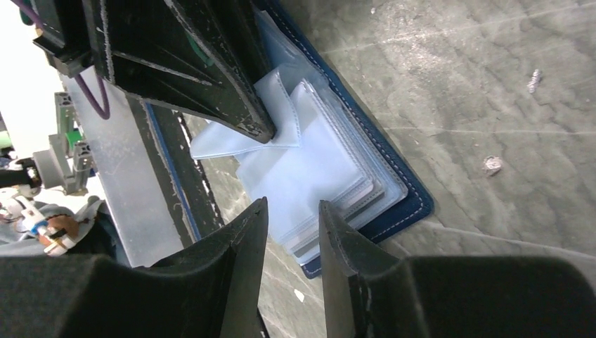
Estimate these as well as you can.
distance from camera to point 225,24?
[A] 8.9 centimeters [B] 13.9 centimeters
[B] 13.9 centimeters
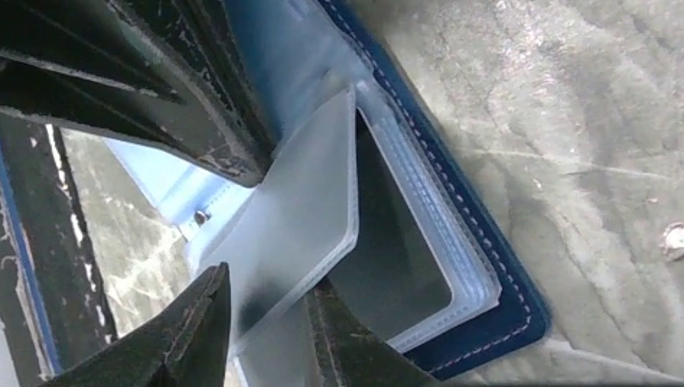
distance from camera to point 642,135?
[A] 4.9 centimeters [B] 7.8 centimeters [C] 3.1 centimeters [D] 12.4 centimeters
[D] 12.4 centimeters
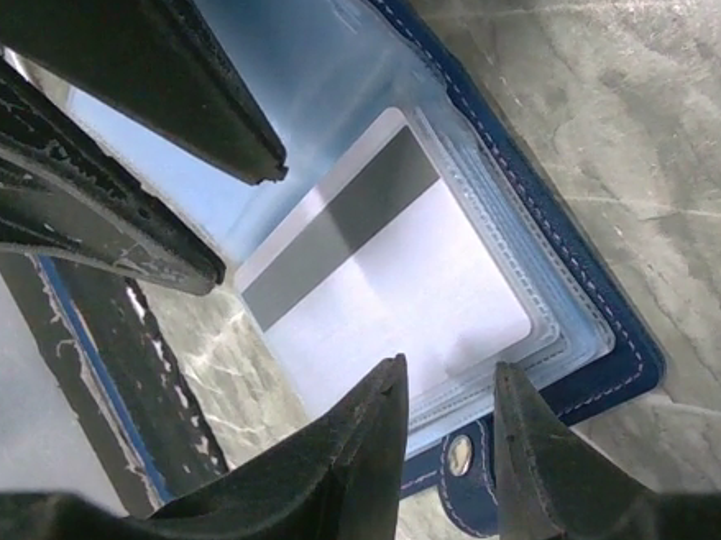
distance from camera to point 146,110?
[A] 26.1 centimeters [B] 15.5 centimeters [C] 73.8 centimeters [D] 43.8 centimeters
[B] 15.5 centimeters
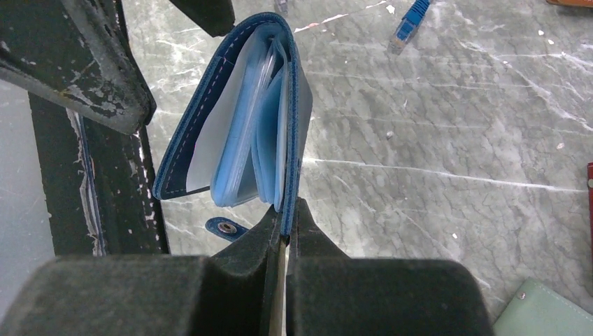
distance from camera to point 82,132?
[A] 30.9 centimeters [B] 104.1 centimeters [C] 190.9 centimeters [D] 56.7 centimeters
[A] 30.9 centimeters
